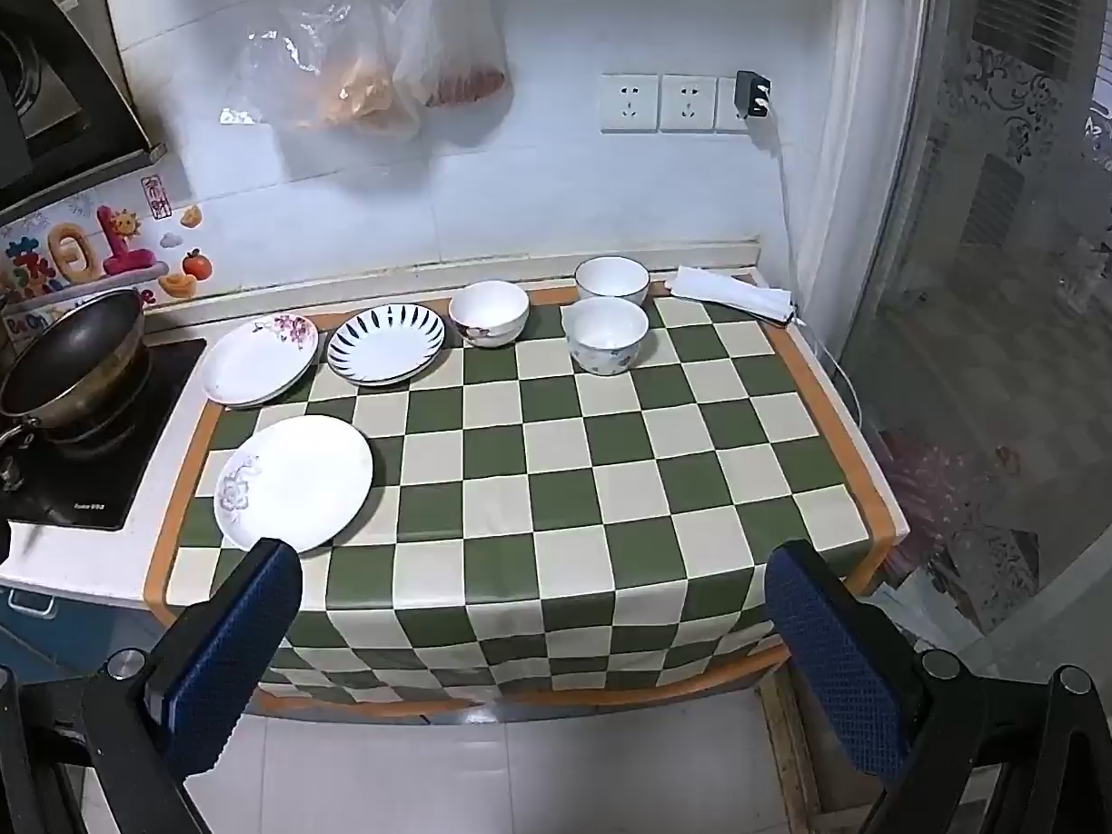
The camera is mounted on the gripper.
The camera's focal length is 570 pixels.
Operator: Does the folded white cloth near (732, 291) come before or after the image centre in a left-to-right scan?
Robot: After
Operator: Pushing it away from the image centre, which direction does the large white plate near (293, 484) go: left or right?
Robot: Left
Operator: If this photo were rotated a quarter turn anticlockwise, which part would the large white plate near (293, 484) end up in, top or bottom?
Robot: Bottom
